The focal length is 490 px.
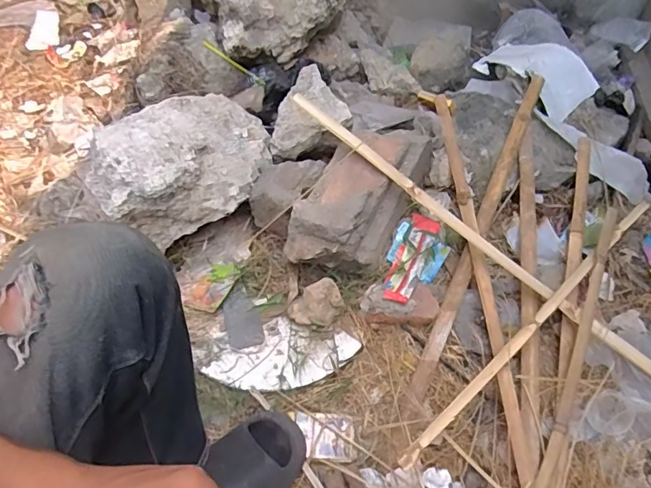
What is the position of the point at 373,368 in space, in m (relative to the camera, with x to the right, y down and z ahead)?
(0.082, 0.210, 0.830)

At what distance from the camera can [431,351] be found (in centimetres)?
83.9

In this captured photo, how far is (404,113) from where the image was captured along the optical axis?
1077 millimetres

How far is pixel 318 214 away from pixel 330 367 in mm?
262

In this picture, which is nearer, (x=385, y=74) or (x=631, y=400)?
(x=631, y=400)

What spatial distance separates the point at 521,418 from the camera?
75.6 cm

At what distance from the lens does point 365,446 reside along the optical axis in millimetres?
777

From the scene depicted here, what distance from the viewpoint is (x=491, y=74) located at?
1196 mm

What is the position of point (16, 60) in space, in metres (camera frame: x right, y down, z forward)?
(-0.742, -0.442, 1.243)

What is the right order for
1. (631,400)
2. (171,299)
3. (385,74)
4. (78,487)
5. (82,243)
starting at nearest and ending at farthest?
(78,487), (82,243), (171,299), (631,400), (385,74)

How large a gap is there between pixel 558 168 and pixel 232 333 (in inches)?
29.71

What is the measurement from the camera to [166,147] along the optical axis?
0.846 m

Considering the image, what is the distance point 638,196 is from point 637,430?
0.516m

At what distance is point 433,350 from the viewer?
83.8 centimetres

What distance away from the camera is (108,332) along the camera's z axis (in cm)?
38.4

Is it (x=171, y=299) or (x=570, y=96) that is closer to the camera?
(x=171, y=299)

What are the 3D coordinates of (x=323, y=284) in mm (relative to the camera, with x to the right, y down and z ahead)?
(-3, 72, 884)

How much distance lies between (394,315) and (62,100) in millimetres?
901

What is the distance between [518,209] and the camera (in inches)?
37.53

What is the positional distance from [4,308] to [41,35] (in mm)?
1194

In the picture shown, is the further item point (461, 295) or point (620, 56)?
point (620, 56)

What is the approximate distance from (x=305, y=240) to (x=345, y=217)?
3.27 inches

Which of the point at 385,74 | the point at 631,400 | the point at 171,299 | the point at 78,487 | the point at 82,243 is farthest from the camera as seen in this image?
the point at 385,74
